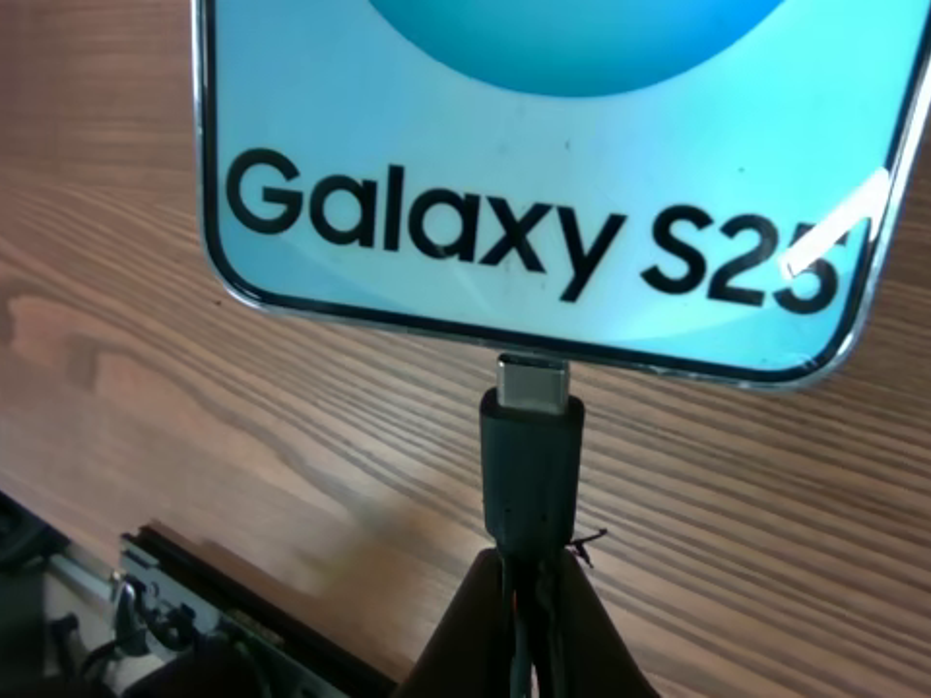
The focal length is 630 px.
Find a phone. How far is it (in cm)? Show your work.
Position in the image: (586, 181)
Opposite edges: (202, 193), (900, 193)
Apparent size = 900 - 202 = 698 px
Physical size: about 7.0 cm
Depth = focal length * physical size / apparent size = 630 * 7.0 / 698 = 6.3 cm
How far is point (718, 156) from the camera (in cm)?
6.0
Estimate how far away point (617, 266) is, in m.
0.064
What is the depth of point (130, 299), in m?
0.430
